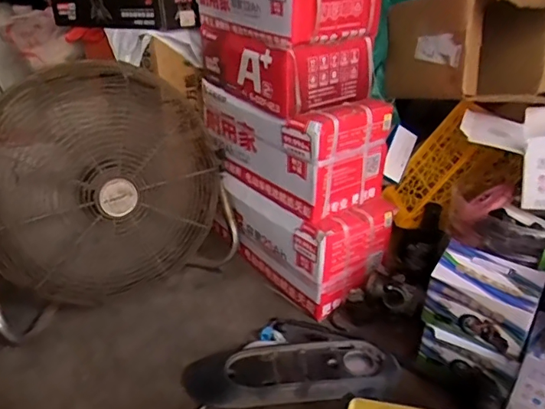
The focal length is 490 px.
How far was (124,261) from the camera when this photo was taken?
923mm

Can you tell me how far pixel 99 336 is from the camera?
0.942 meters

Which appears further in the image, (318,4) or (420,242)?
(420,242)

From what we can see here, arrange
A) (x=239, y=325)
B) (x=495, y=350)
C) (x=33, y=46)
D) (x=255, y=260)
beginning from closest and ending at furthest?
(x=495, y=350)
(x=239, y=325)
(x=255, y=260)
(x=33, y=46)

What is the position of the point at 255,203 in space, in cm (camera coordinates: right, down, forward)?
(-3.8, -0.3, 108.8)

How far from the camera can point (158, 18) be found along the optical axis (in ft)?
3.447

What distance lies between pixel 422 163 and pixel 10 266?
843 millimetres

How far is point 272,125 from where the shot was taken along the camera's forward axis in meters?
0.941

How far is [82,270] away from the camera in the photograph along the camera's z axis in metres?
0.886

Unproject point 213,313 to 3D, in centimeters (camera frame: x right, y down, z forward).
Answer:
(-12.3, 22.7, 102.2)

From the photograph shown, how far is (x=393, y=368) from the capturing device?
87.0cm

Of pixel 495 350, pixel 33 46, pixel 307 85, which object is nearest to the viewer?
pixel 495 350

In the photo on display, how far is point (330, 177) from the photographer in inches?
36.66

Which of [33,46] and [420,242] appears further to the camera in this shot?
[33,46]

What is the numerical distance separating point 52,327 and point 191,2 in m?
0.739

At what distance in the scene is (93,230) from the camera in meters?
0.880

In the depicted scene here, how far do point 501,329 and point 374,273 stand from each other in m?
0.297

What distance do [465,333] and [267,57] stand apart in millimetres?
586

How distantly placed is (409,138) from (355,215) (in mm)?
216

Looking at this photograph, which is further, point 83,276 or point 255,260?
point 255,260

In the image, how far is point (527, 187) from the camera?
2.866ft

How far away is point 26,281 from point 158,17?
597mm

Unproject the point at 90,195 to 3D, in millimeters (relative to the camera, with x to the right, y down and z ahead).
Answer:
(-323, -16, 872)
